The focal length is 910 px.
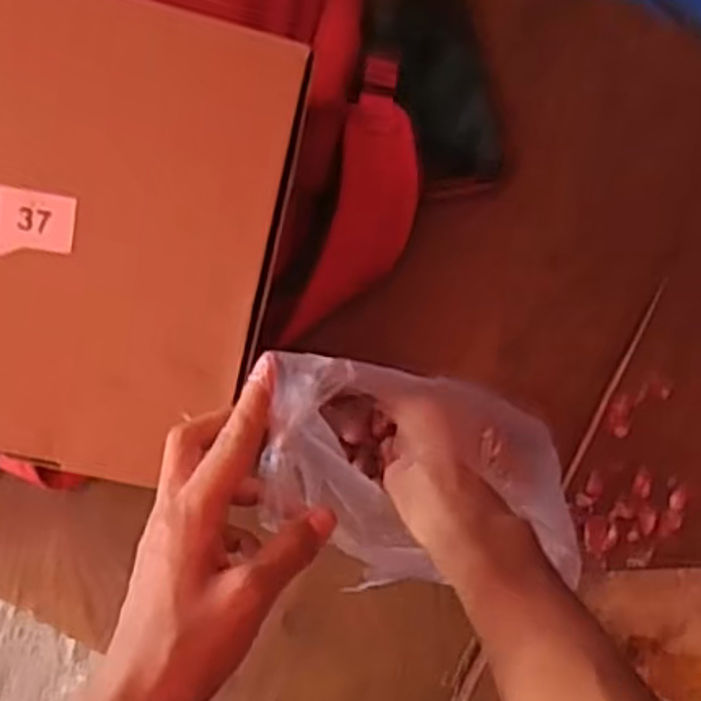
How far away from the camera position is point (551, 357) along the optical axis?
649 mm

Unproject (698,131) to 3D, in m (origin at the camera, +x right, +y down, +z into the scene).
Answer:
(0.260, -0.163, 0.685)

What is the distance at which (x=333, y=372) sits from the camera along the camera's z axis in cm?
43.3

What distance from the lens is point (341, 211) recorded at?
62.2 cm

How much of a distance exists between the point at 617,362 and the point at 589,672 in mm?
347

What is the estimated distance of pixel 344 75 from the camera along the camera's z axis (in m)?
0.634

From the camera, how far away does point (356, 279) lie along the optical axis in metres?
0.632

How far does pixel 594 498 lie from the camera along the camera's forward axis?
0.626 m

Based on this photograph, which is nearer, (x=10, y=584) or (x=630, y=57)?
(x=10, y=584)

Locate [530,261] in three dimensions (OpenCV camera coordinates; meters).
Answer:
(0.132, -0.064, 0.667)

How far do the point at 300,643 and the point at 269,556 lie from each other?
0.255 metres

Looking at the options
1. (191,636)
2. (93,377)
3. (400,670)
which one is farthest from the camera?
(400,670)

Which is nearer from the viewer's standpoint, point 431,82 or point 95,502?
point 95,502

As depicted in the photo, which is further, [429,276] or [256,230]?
[429,276]

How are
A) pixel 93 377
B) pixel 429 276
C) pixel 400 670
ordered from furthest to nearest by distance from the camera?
1. pixel 429 276
2. pixel 400 670
3. pixel 93 377

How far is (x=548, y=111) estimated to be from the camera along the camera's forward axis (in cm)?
68.8

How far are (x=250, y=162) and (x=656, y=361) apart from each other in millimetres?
327

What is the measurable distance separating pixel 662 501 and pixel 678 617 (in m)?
0.080

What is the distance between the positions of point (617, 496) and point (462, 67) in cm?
33.5

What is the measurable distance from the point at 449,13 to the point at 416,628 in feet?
1.486

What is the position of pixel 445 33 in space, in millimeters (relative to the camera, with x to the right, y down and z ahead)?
(72, -237, 700)

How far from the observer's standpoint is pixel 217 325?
52.7 cm

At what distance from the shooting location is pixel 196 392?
0.527 meters
